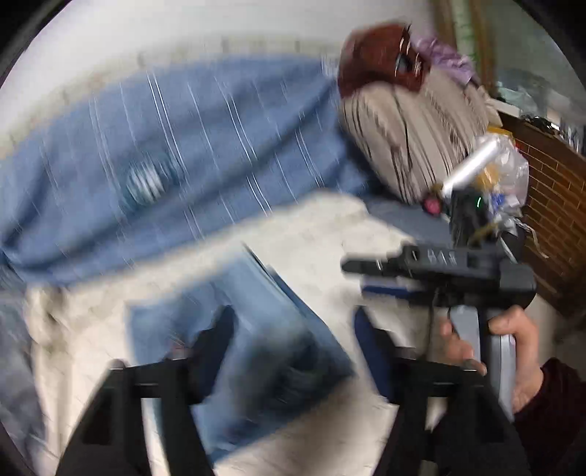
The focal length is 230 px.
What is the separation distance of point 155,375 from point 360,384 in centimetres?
22.9

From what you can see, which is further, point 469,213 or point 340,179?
point 340,179

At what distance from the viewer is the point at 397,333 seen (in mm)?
262

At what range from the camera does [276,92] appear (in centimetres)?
48.7

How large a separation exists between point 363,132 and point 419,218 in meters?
0.254

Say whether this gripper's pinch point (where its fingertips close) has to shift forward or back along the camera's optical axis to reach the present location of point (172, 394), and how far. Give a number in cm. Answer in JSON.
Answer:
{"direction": "back", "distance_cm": 7.1}

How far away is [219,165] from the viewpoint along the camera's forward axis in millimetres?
460

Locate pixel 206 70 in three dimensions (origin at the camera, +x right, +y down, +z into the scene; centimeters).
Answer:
(-21.9, -46.6, 40.6)

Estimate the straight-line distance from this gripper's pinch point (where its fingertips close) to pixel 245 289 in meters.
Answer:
0.145

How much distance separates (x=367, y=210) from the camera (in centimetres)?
50.5

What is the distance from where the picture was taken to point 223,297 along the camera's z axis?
10.07 inches

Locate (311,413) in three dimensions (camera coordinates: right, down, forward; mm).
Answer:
(21, 176, 199)

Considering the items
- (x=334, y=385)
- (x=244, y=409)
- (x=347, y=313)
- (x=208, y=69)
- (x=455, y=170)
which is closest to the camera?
(x=244, y=409)

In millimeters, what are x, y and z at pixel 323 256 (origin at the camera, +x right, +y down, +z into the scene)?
(54, 9, 384)

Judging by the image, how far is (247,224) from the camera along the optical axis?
0.479 meters

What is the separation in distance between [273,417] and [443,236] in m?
0.475

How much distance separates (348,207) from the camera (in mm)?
481

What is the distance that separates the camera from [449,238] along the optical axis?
418 mm

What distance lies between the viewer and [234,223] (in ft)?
1.567

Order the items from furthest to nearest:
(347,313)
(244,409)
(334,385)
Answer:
(347,313) → (334,385) → (244,409)

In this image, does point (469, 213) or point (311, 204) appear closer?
point (469, 213)

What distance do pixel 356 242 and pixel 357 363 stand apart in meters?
0.227

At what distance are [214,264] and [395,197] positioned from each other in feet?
1.686

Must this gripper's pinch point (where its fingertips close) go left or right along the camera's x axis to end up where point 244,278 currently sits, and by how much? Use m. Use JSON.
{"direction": "left", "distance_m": 0.059}

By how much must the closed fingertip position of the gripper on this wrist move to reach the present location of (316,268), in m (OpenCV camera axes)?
(0.040, -0.007, 0.236)

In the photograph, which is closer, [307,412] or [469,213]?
[469,213]

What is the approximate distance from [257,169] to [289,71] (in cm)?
32.2
